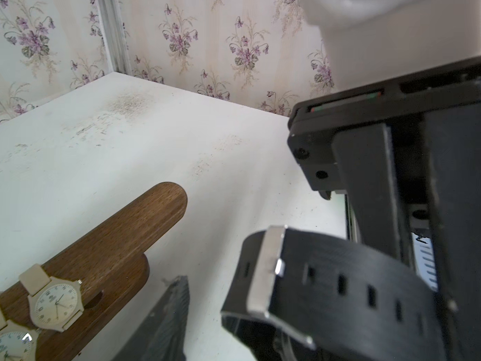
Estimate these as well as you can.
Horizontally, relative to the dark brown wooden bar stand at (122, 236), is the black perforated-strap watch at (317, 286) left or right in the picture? right
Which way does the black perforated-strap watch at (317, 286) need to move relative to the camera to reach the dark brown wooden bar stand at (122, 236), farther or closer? farther
